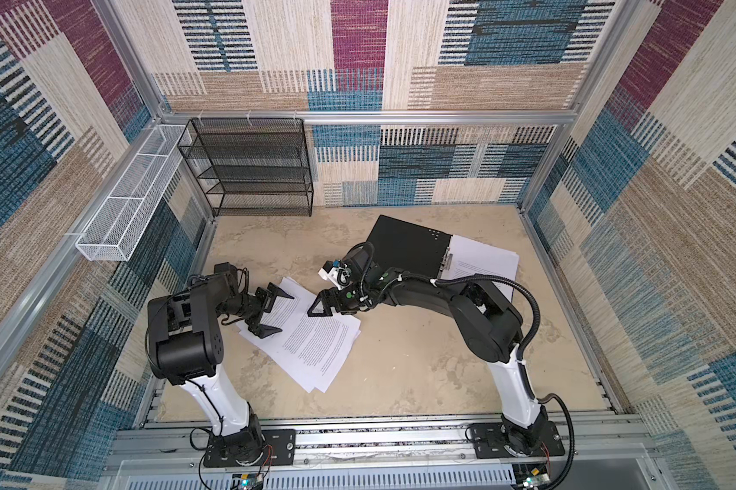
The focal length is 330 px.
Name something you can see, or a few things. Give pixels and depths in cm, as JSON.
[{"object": "red and black ring binder", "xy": [416, 249], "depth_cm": 111.4}, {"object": "white wire mesh tray", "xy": [164, 149], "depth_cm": 91.6}, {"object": "aluminium front rail", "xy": [164, 448], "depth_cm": 76.6}, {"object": "black wire mesh file rack", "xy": [247, 167], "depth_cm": 112.9}]
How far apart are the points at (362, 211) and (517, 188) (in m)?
0.581
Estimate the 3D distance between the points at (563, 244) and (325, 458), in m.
0.933
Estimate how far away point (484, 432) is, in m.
0.760
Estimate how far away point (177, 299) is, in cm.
55.5
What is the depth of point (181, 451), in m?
0.764
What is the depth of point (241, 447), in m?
0.687
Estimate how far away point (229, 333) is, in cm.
91.3
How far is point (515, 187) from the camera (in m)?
1.217
